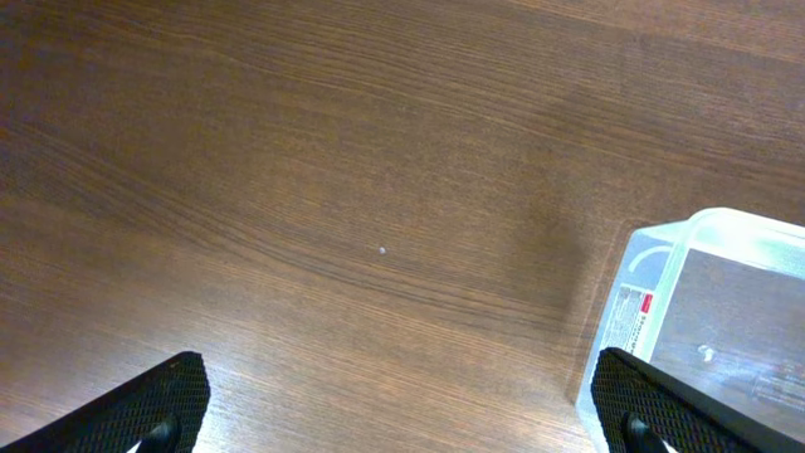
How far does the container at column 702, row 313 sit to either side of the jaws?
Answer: 24.3cm right
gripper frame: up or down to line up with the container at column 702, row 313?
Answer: down
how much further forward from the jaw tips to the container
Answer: 19.4cm
